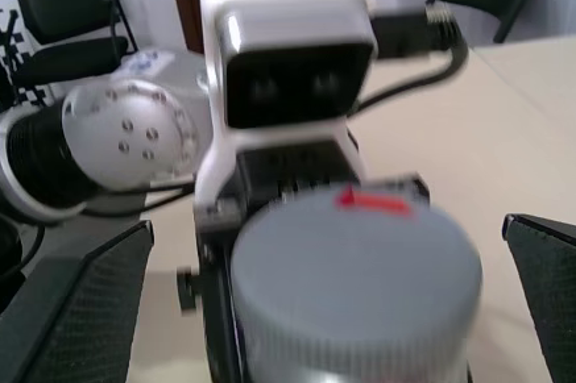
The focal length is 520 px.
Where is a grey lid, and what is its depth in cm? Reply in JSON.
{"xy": [345, 290], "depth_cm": 8.9}
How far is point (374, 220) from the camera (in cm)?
10.6
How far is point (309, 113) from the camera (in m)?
0.16
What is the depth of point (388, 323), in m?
0.08
